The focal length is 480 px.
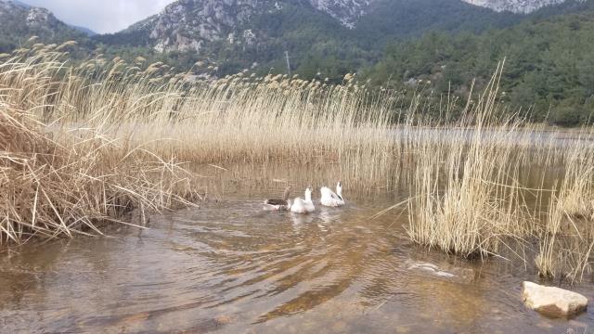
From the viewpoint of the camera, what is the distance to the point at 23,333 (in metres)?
2.98

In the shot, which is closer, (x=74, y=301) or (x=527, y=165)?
(x=74, y=301)

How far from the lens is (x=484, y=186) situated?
16.8 feet

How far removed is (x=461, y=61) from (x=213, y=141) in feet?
110

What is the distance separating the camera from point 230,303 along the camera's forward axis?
3.54 metres

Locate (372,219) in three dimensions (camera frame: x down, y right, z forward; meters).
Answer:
(0.71, 1.03, 6.52)

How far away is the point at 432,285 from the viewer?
4.09 metres

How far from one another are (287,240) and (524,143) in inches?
385

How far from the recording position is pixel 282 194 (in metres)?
8.46

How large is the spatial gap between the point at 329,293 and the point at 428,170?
237 centimetres

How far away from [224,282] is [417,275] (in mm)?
1721

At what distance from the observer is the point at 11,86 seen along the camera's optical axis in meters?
5.36

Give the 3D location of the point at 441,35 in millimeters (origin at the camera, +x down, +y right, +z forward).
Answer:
(-13747, 15107, 50281)

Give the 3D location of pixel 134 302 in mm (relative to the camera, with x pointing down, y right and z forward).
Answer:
(991, -1188, 3502)

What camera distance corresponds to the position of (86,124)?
6.56 metres

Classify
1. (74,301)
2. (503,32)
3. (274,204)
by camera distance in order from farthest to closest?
(503,32)
(274,204)
(74,301)

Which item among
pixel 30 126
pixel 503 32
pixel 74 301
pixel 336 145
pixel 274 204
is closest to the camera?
pixel 74 301

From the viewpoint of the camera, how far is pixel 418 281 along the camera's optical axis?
4.16 metres

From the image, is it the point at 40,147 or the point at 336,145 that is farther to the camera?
the point at 336,145

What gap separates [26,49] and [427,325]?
20.5ft

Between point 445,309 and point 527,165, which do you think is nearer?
point 445,309

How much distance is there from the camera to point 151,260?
14.7ft

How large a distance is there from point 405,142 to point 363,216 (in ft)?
21.2
